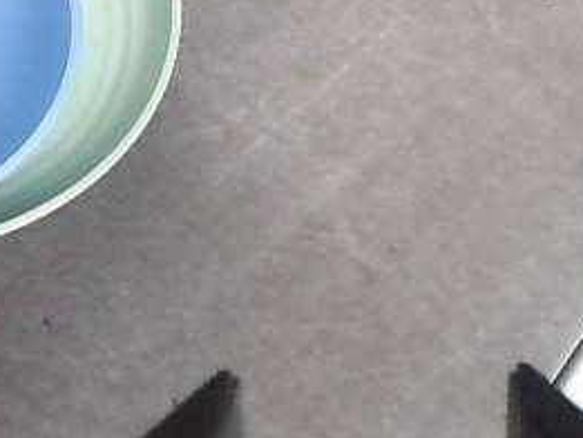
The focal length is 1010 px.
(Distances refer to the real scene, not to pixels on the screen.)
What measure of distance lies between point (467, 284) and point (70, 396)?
0.155 meters

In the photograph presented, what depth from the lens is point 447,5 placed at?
441 mm

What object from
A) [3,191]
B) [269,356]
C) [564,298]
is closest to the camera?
[3,191]

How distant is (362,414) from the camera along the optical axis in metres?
0.359

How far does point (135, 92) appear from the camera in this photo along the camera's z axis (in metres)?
0.316

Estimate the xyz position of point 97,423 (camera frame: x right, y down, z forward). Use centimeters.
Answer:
(-6.0, 6.3, 32.8)

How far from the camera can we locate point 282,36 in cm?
40.3

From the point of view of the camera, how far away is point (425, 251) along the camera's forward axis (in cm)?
39.2

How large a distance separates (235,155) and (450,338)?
10.6cm

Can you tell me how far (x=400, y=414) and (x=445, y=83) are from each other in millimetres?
143

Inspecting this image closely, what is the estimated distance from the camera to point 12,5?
1.102 feet

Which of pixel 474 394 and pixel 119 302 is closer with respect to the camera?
pixel 119 302

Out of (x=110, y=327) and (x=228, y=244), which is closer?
(x=110, y=327)

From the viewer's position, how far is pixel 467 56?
0.435m

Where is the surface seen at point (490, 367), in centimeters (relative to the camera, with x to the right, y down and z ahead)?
(7.5, 5.6, 38.3)

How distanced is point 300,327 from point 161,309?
1.94 inches

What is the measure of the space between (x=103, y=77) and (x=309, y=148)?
94 millimetres

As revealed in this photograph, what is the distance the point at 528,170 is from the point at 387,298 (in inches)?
3.68

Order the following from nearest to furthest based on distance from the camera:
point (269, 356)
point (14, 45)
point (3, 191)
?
1. point (3, 191)
2. point (14, 45)
3. point (269, 356)

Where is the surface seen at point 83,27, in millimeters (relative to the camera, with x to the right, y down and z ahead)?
(-66, -62, 330)

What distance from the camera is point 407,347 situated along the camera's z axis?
375mm

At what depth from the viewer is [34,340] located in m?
0.330

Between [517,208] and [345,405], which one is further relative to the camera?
[517,208]
